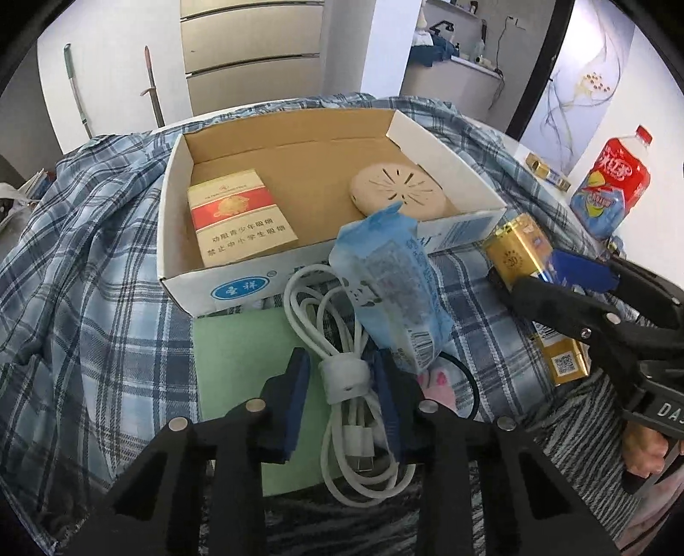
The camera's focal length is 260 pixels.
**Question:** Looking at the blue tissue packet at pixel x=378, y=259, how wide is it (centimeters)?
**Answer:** 3.9cm

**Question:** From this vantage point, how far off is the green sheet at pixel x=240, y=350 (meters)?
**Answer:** 0.122m

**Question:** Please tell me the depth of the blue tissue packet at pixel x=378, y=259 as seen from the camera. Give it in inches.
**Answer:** 3.9in

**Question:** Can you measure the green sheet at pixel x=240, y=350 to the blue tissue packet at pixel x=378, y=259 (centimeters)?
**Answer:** 8.0cm

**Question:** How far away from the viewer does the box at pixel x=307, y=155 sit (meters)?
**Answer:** 0.238m

